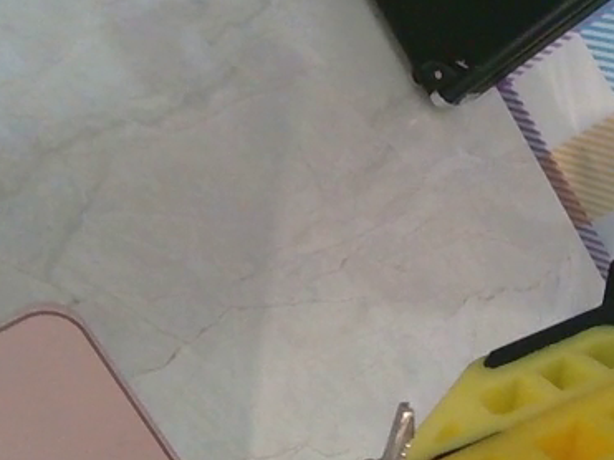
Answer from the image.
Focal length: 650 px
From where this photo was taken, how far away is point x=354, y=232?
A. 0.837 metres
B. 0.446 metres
B

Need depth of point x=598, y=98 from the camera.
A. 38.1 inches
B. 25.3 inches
B

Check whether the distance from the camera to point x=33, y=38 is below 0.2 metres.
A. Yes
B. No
B

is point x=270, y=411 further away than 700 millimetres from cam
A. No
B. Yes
A

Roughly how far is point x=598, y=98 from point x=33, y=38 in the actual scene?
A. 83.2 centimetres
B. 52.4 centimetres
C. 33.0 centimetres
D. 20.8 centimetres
B

